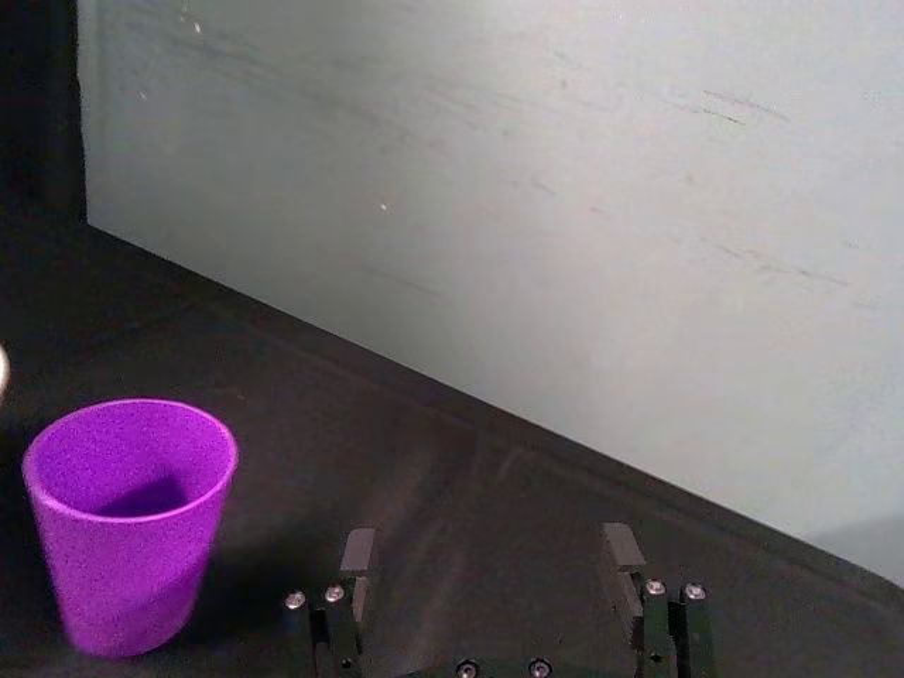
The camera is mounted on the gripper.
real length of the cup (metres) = 0.096
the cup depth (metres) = 0.171
